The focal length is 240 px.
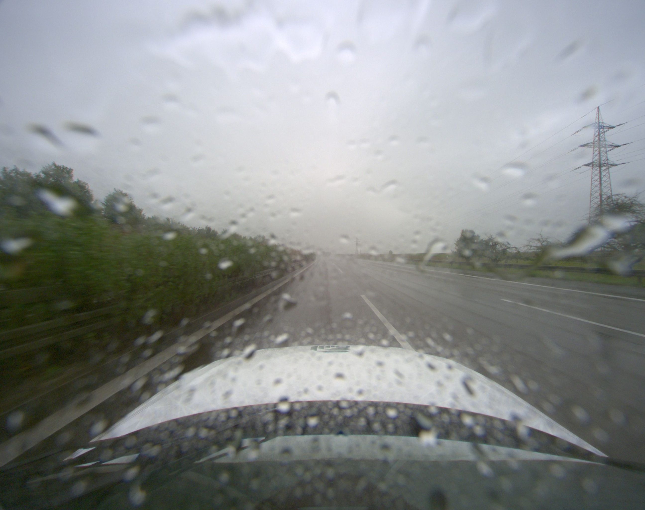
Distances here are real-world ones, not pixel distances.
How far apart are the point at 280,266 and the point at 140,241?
41.1 ft

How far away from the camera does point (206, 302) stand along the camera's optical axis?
648cm

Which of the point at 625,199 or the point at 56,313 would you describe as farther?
the point at 625,199

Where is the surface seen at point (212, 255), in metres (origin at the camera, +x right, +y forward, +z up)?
(-3.61, 7.64, -0.08)

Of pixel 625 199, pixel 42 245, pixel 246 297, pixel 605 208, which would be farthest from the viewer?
pixel 605 208

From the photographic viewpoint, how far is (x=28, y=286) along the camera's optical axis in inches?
128

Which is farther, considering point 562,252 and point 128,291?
point 562,252

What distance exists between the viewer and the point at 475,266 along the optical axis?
22.9 m

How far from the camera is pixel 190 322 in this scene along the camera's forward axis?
17.2ft

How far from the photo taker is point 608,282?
11582 mm

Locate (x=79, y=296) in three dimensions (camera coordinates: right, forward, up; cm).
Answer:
(-381, 372, -65)

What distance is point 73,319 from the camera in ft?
11.0

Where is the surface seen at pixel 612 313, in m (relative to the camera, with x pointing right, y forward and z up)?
(6.90, 5.83, -1.42)

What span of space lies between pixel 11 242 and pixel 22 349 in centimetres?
147

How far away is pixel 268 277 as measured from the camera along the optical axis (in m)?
14.1

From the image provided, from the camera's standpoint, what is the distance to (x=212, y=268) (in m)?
7.10

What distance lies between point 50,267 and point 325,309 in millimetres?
5252

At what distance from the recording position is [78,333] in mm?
3470

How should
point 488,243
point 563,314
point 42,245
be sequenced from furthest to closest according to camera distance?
point 488,243 > point 563,314 > point 42,245

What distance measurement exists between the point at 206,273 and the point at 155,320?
208 cm

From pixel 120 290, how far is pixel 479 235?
2407 inches

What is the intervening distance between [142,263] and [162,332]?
4.49 feet

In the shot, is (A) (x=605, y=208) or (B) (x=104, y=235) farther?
(A) (x=605, y=208)
